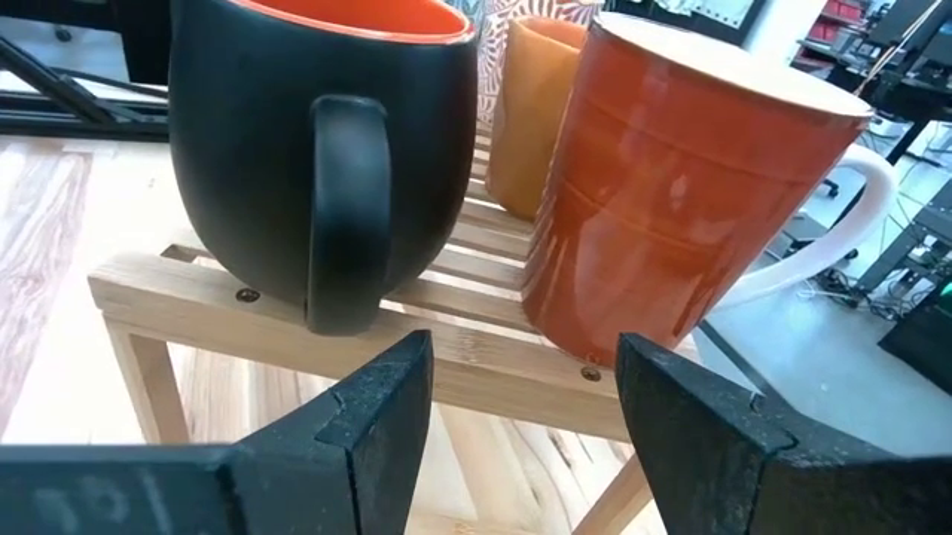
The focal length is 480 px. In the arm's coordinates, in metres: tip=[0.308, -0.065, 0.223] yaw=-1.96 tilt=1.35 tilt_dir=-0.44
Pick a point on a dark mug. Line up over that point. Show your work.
Dark mug: at (322, 149)
Where the gripper would land: below the picture
Gap right in the picture: about -0.057 m
Gap up in the picture: about 0.033 m
Picture right, in the arm's axes = (cos(yaw), sin(yaw)) = (cos(-1.96), sin(-1.96)) = (-0.379, -0.925)
Picture up, in the arm's axes = (-sin(yaw), cos(yaw)) = (0.925, -0.379)
Move = gap right * picture right + gap up * picture up = -0.057 * (-0.379, -0.925) + 0.033 * (0.925, -0.379) = (0.052, 0.040) m
Target = tip + move = (0.308, -0.065) + (0.052, 0.040) = (0.360, -0.025) m
Distance to move = sqrt(0.052^2 + 0.040^2) = 0.066 m
Lined up before moving (within 0.02 m)? 0.066 >= 0.02, so no
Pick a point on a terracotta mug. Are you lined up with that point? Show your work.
Terracotta mug: at (684, 193)
Where the gripper would land: below the picture
Gap right in the picture: about 0.050 m
Gap up in the picture: about 0.059 m
Picture right, in the arm's axes = (cos(yaw), sin(yaw)) = (cos(-1.96), sin(-1.96)) = (-0.379, -0.925)
Picture up, in the arm's axes = (-sin(yaw), cos(yaw)) = (0.925, -0.379)
Move = gap right * picture right + gap up * picture up = 0.050 * (-0.379, -0.925) + 0.059 * (0.925, -0.379) = (0.036, -0.069) m
Target = tip + move = (0.308, -0.065) + (0.036, -0.069) = (0.344, -0.134) m
Distance to move = sqrt(0.036^2 + (-0.069)^2) = 0.078 m
Lined up (within 0.02 m)? 0.078 >= 0.02, so no
